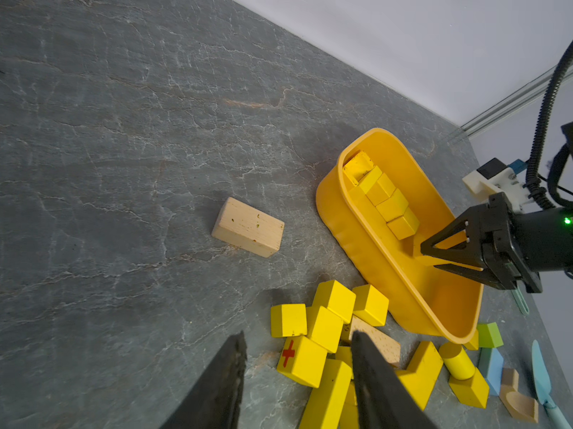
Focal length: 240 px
Seen from the camera, the plain tan wooden block at column 248, row 227 lies at a depth of 22.0cm.
Along the camera's viewing axis, the point at column 153, row 213 is 21.4cm out.
From the viewpoint of this photo, the point at column 173, row 41 is 28.8cm away.
The segment joining the point at column 97, row 133 and the plain tan wooden block at column 248, row 227 has a length of 15.2cm.
The Euclidean distance from the point at column 149, row 379 to the point at column 179, row 109 measures 23.2cm.
The point at column 179, row 109 lies at roughly 26.0cm from the camera.
The point at column 175, row 393 and the point at column 153, row 213 sit about 13.2cm from each other.
